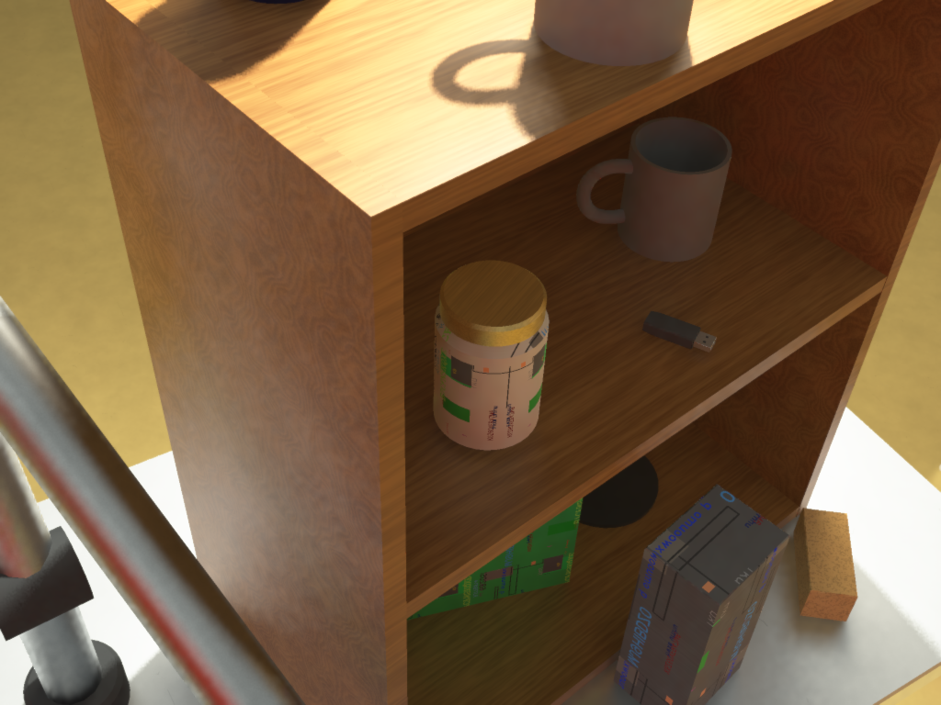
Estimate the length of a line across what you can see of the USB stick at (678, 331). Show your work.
True span ≈ 4.7 cm
Endpoints: (645, 319), (713, 344)
Span in the image = sqrt((713 - 645)^2 + (344 - 319)^2) = 72 px
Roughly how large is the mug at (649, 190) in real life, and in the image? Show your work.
True span ≈ 9.7 cm
Endpoints: (635, 251), (666, 118)
Span in the image = sqrt((666 - 635)^2 + (251 - 118)^2) = 137 px
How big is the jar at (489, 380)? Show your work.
True span ≈ 11.2 cm
Endpoints: (488, 449), (493, 261)
Span in the image = sqrt((493 - 488)^2 + (449 - 261)^2) = 188 px
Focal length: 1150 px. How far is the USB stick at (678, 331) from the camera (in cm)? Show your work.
Depth = focal length * true span / span in the image = 1150 * 4.7 / 72 = 75.1 cm
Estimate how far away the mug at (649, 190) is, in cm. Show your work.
Depth = focal length * true span / span in the image = 1150 * 9.7 / 137 = 81.4 cm
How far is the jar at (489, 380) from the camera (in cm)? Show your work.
Depth = focal length * true span / span in the image = 1150 * 11.2 / 188 = 68.5 cm
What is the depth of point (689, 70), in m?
0.500
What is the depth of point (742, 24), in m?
0.528
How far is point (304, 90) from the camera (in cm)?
47.6
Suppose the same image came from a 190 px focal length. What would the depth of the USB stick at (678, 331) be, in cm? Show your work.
Depth = focal length * true span / span in the image = 190 * 4.7 / 72 = 12.4 cm
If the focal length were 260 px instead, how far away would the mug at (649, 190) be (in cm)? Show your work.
Depth = focal length * true span / span in the image = 260 * 9.7 / 137 = 18.4 cm
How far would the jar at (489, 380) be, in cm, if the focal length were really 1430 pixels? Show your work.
Depth = focal length * true span / span in the image = 1430 * 11.2 / 188 = 85.2 cm
